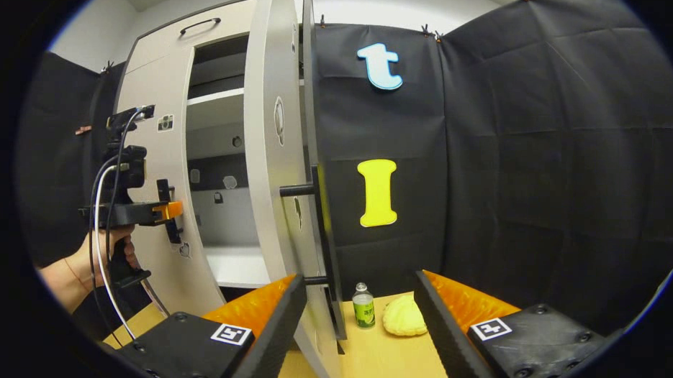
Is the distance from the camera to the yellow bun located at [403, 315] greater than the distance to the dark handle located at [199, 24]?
yes
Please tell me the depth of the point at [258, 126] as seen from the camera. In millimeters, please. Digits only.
149
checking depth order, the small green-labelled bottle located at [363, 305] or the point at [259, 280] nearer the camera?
point at [259, 280]
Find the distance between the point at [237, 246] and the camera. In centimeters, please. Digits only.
68.9
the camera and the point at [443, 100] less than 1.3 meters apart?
yes
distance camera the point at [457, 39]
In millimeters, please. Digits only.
738
